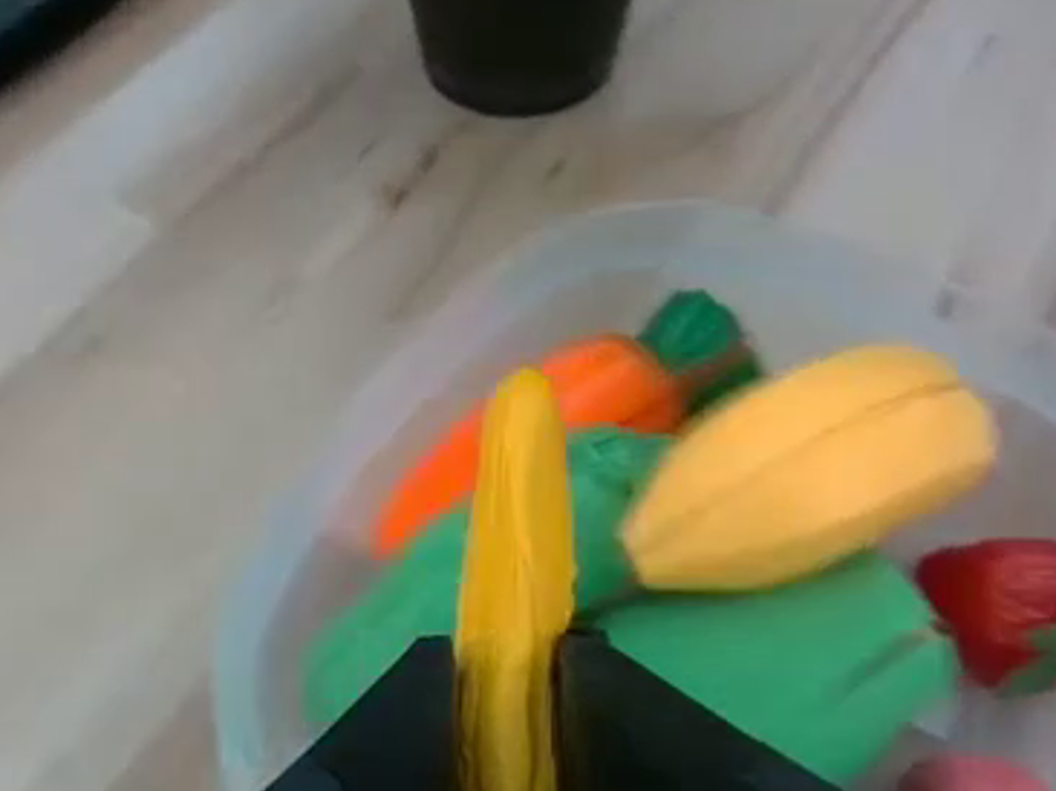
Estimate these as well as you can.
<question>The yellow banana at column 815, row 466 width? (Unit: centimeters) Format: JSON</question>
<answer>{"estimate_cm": 3.1}</answer>
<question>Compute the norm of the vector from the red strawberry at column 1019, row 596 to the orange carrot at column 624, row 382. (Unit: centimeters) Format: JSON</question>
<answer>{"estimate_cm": 8.4}</answer>
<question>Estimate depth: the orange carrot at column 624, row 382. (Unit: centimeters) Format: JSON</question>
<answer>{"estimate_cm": 19.0}</answer>
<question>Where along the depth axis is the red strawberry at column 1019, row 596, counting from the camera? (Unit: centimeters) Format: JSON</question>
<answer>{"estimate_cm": 17.4}</answer>
